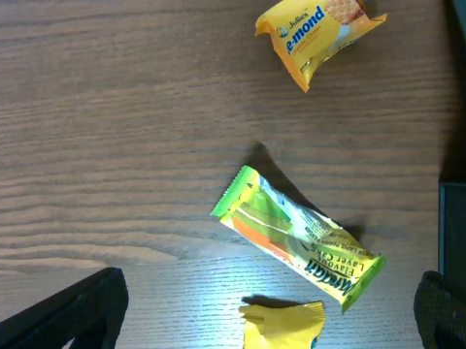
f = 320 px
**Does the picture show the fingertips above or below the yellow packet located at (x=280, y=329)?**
above

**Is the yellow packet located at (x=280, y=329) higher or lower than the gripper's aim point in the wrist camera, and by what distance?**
down 127mm

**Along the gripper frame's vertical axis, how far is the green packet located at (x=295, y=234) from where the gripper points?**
down 64mm

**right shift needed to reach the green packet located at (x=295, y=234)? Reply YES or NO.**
YES

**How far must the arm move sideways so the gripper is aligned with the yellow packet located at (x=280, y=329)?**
right 9mm

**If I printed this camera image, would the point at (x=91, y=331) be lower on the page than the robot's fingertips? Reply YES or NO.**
YES

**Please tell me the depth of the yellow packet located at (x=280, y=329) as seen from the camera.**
227mm

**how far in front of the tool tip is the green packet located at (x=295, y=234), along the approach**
112mm

